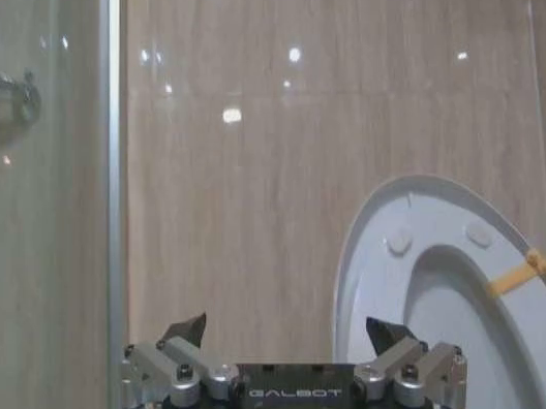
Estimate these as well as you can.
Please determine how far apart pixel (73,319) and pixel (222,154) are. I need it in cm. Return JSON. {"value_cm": 41.6}
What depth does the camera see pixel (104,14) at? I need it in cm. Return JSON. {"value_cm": 82.3}
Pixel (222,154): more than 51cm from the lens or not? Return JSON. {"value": true}
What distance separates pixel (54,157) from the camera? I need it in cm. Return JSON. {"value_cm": 60.1}
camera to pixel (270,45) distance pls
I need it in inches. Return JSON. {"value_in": 35.0}
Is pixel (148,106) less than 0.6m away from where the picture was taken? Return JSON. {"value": false}
